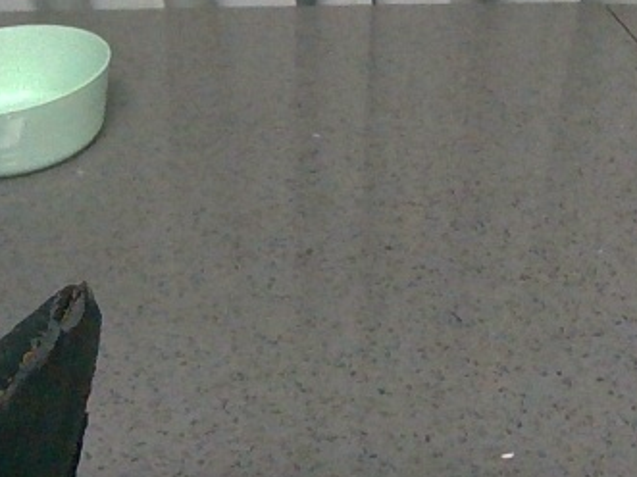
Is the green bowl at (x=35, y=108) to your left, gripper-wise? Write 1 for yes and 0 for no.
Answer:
1
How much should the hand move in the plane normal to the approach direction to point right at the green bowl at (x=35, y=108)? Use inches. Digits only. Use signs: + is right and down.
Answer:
-6.1, 4.5
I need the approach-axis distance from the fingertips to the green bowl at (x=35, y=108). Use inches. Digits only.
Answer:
10.2
